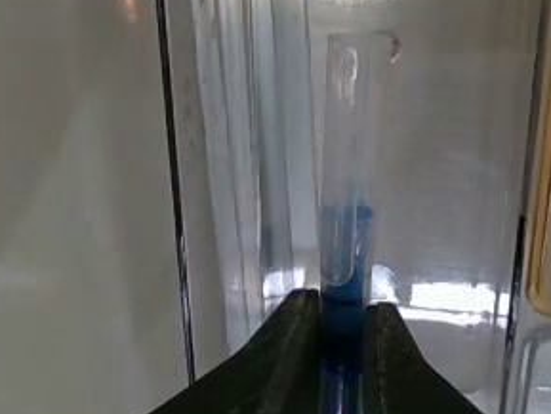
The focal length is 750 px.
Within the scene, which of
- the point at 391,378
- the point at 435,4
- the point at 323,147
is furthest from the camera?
the point at 323,147

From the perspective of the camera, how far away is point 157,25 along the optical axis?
0.723 feet

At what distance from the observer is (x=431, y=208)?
21.8 cm

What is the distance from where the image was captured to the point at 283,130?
22.2 centimetres

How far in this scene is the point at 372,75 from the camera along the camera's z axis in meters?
0.203

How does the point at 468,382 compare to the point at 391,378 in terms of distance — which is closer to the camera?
the point at 391,378

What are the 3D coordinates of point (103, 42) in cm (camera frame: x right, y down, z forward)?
(-4.9, -4.7, 22.6)

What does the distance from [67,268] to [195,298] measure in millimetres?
45

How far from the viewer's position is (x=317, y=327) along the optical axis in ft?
0.428

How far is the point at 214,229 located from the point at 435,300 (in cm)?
7.3

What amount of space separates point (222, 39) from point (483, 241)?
0.313ft

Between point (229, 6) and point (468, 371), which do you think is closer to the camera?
point (229, 6)

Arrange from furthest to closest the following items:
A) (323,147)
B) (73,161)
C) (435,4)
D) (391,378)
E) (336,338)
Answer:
(73,161), (323,147), (435,4), (336,338), (391,378)

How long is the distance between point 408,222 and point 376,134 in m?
0.030

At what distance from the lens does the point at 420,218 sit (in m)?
0.220

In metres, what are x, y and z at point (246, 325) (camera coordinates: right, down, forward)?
(-0.009, 0.039, 0.250)

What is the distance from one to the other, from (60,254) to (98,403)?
5.9 centimetres

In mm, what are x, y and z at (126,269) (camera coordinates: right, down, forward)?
(-48, 21, 253)

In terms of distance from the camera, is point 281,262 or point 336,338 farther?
point 281,262

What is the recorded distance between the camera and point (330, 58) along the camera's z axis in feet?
0.669

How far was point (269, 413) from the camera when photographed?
0.285ft

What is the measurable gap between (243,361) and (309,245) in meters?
0.129

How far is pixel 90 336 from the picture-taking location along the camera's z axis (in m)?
0.269
